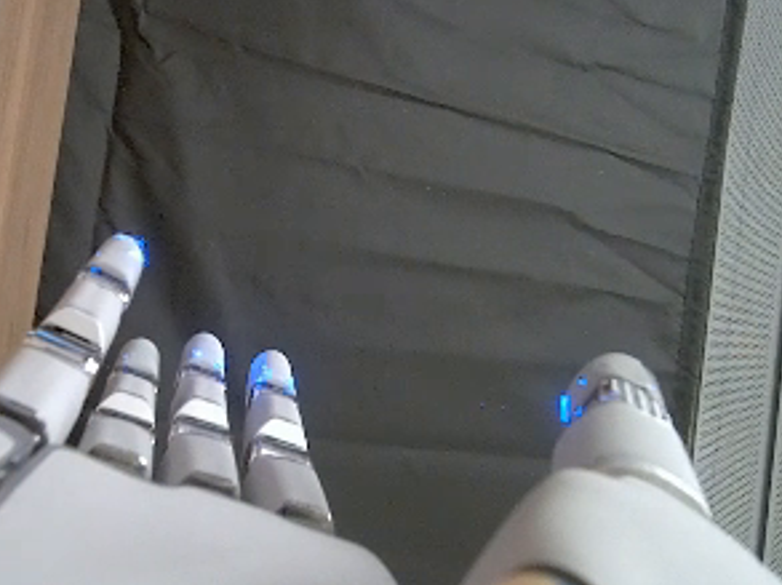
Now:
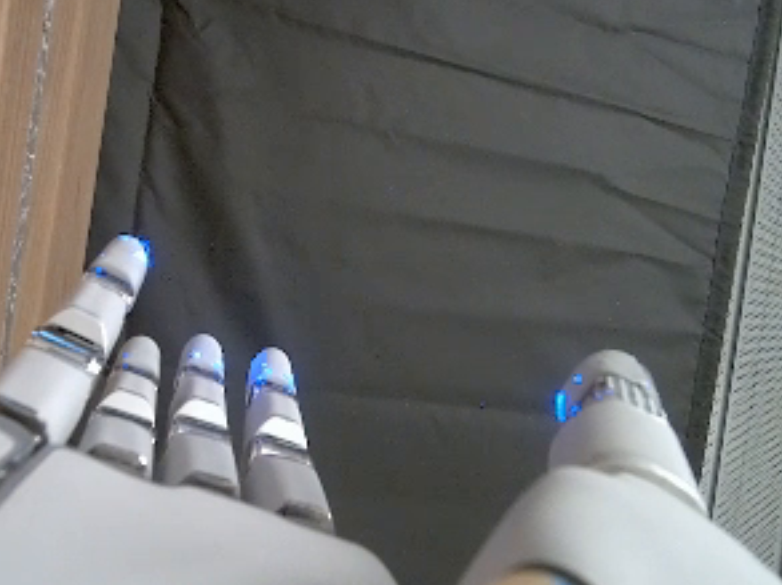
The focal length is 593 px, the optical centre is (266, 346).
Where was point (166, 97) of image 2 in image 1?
[126, 130]
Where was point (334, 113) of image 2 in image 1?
[302, 148]
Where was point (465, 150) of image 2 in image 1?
[436, 187]
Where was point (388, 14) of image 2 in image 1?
[356, 49]
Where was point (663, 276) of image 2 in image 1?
[636, 314]
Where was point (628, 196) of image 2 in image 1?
[599, 233]
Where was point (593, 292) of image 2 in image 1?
[567, 331]
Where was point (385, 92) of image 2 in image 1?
[354, 127]
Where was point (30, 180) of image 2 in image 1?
out of view
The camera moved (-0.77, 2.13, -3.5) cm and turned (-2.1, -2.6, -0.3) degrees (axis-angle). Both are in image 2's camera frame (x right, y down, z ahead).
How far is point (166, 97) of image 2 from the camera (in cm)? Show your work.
Same point in image 1: (126, 130)
Lens distortion: small, but non-square pixels can throw off triangulation
Estimated depth ≈ 65.6 cm
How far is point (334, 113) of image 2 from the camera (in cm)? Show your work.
Same point in image 1: (302, 148)
Lens distortion: small, but non-square pixels can throw off triangulation
Estimated depth ≈ 68.2 cm
